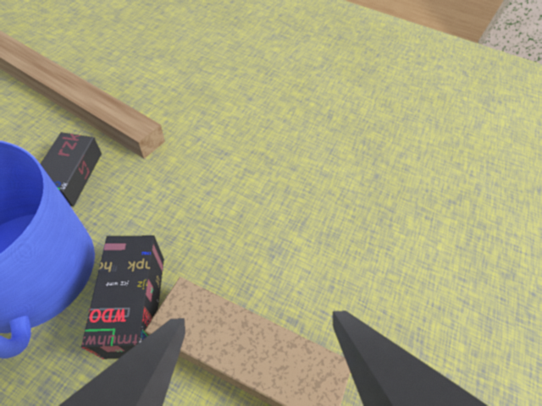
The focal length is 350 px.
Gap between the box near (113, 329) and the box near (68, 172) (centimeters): 6.8
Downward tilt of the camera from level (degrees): 56
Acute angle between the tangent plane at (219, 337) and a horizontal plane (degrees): 0
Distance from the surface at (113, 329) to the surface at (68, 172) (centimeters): 14.5
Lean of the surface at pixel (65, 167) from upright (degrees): 90
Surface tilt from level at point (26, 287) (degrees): 89
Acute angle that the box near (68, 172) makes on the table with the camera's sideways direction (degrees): 83
